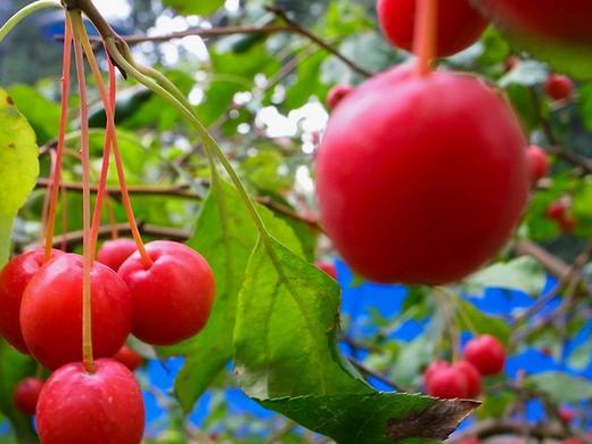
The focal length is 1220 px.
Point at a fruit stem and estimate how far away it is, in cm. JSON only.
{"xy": [85, 198], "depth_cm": 13.2}
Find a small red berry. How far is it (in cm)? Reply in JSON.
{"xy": [66, 311], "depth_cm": 12.7}
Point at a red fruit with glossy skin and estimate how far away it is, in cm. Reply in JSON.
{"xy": [421, 177], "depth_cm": 9.2}
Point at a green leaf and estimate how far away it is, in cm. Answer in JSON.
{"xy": [229, 273], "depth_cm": 16.8}
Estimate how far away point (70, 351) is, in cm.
12.8
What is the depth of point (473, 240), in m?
0.093
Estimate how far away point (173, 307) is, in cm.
13.5
